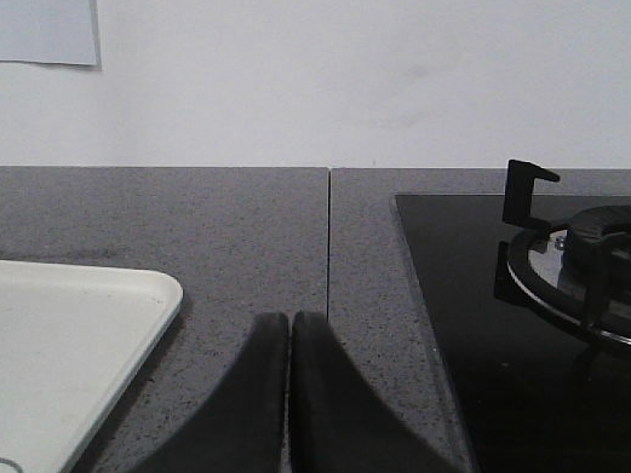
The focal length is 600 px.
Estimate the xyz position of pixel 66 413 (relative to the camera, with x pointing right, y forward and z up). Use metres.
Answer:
(-0.114, 0.276, -0.081)

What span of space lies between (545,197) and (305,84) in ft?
0.858

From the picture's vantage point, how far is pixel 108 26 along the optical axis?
0.594 metres

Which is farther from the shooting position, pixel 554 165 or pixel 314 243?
pixel 554 165

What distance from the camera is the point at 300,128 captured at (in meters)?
0.642

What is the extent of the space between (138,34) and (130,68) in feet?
0.119

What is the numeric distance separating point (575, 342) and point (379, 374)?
0.340 feet

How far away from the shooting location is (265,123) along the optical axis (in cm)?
64.0

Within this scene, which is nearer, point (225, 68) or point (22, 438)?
point (22, 438)

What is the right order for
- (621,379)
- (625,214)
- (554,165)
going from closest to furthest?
1. (621,379)
2. (625,214)
3. (554,165)

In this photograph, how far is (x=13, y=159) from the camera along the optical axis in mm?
652

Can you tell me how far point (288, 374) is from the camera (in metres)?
0.096

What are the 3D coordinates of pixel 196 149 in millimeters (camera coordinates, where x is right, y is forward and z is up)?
(-130, 651, 96)

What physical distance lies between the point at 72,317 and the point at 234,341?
0.337 feet

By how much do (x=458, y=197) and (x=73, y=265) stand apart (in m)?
0.314

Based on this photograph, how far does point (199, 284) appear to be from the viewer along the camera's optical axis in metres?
0.391

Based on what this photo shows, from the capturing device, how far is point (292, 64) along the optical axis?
2.011ft

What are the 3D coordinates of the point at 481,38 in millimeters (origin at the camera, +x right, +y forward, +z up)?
(167, 602, 201)

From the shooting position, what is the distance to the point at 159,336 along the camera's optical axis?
326mm

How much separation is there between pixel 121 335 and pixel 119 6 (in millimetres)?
392

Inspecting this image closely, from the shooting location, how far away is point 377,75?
618mm

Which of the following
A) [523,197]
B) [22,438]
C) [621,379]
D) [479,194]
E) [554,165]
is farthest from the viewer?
[554,165]

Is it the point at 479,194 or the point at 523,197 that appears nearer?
the point at 523,197
